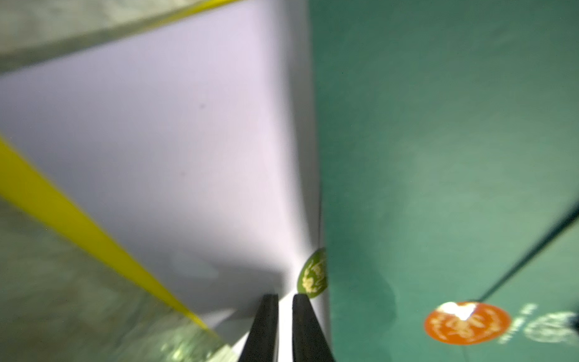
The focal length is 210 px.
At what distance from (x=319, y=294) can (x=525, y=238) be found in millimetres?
87

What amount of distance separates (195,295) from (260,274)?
26mm

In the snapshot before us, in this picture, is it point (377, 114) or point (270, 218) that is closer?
point (377, 114)

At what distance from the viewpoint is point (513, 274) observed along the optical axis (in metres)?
0.083

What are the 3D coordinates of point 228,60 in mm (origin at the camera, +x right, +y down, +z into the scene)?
(-17, -31, 58)

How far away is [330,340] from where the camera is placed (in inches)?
4.47

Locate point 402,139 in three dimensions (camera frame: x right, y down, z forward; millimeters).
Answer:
(32, -11, 61)

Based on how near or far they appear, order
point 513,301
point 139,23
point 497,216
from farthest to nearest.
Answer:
point 513,301 > point 497,216 > point 139,23

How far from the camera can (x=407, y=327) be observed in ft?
0.333

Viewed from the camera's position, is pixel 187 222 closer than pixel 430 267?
Yes

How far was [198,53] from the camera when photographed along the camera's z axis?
0.054 meters

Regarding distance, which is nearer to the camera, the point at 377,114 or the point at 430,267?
the point at 377,114

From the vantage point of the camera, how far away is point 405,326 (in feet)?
0.332

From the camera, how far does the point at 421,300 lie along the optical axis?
0.094 metres

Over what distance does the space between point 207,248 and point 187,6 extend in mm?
65

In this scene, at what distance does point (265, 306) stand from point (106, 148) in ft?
0.235

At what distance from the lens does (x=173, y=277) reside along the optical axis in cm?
6.7

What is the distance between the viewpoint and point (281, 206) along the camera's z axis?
0.280 ft

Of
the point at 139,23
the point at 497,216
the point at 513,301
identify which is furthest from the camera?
the point at 513,301

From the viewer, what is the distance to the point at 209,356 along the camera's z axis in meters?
0.087

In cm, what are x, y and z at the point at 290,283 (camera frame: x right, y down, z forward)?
(0.0, 4.7, 10.2)

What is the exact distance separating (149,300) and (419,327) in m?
0.116

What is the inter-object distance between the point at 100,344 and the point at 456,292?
13.0 cm
